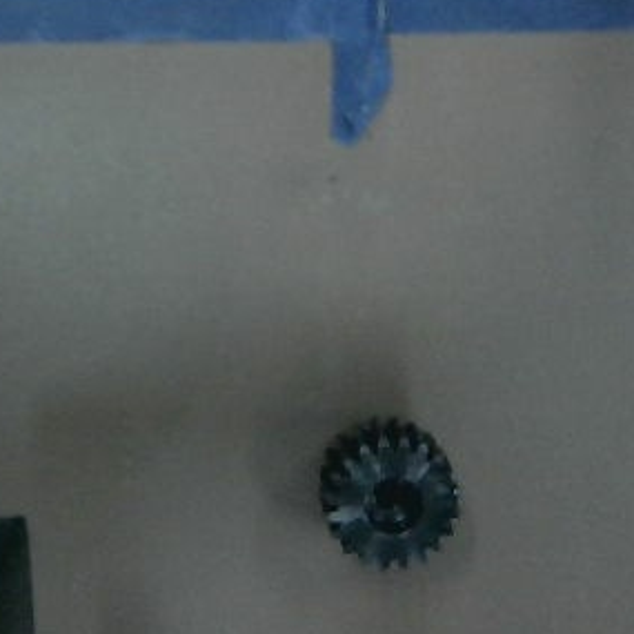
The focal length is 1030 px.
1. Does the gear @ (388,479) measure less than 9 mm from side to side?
no
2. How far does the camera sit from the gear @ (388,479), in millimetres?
roughly 165 mm
